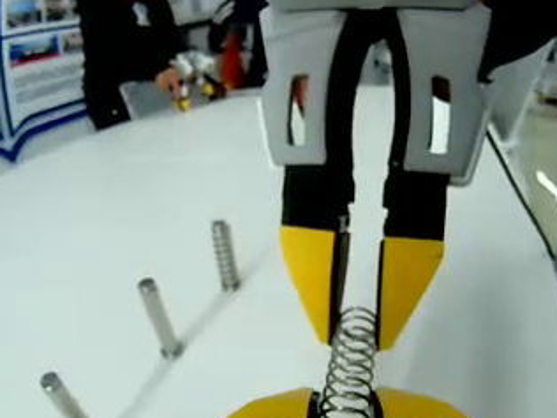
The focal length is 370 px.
- Depth reading at the point at 50,325? Round it.
- 10 inches
- Say the depth of the point at 85,23. Round it.
- 44 inches
- Report the depth value at the point at 171,92. Round it.
- 54 inches
- how far away is the point at 124,392 from the camera in this shot
Round it.
- 8 inches
